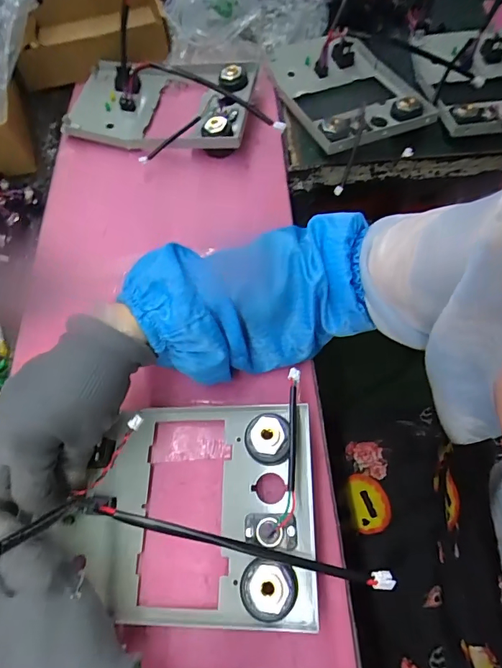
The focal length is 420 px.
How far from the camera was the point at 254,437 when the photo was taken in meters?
0.318

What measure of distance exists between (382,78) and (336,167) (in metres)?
0.186

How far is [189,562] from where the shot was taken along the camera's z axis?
311mm

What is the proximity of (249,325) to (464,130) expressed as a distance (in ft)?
1.256

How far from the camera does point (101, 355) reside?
0.272 meters

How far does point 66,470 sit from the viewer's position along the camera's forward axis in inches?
11.82

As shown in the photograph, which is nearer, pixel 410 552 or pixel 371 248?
pixel 371 248

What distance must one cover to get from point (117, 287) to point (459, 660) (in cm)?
50.9

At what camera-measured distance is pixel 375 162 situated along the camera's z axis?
0.515 m

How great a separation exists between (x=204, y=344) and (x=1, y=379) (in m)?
0.220

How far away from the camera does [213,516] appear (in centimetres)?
32.5

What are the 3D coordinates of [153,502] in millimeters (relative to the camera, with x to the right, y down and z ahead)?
(-78, 135, 333)

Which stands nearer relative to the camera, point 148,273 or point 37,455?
point 37,455

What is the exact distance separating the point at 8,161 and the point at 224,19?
0.350m

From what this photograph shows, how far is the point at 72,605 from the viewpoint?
9.40 inches

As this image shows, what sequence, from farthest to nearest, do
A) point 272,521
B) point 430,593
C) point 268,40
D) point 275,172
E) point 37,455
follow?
point 268,40 → point 275,172 → point 430,593 → point 272,521 → point 37,455

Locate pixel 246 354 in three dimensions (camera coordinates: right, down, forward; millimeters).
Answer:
(-4, 17, 345)

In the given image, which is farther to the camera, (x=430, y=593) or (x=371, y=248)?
(x=430, y=593)

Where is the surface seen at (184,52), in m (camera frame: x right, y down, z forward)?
(-0.091, -0.385, 0.567)

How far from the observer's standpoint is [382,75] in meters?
0.584

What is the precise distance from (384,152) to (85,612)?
0.537m

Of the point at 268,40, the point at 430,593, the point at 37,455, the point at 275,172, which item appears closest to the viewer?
the point at 37,455

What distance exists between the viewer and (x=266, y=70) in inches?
23.10
